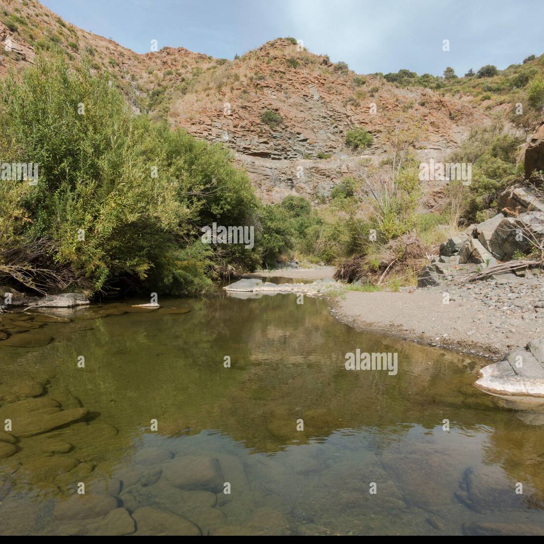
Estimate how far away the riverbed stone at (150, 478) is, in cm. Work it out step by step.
Edge pixels: (139, 483), (162, 470)
Actual size ≈ 29.7 cm
Size in pixels = sqrt((162 - 139)^2 + (483 - 470)^2) = 26 px
Focal length ≈ 380 px
Distance from the camera = focal length * actual size / size in pixels = 380 * 29.7 / 26 = 434.1 cm
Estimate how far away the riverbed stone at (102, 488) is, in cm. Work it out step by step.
Edge pixels: (86, 484), (121, 490)
Actual size ≈ 37.1 cm
Size in pixels = sqrt((121 - 86)^2 + (490 - 484)^2) = 36 px
Distance from the camera = focal length * actual size / size in pixels = 380 * 37.1 / 36 = 391.6 cm
